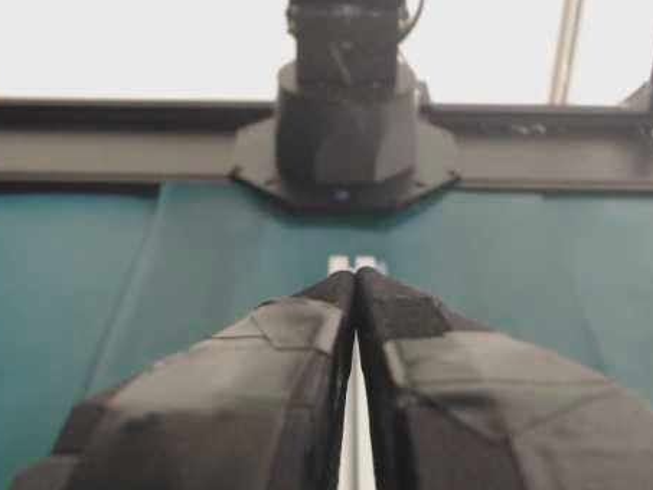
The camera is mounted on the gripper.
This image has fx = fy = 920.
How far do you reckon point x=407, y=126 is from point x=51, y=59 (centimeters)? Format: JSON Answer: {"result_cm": 69.2}
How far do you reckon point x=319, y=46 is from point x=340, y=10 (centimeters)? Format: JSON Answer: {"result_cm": 4.0}
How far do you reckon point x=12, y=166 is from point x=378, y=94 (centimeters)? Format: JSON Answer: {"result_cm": 37.6}
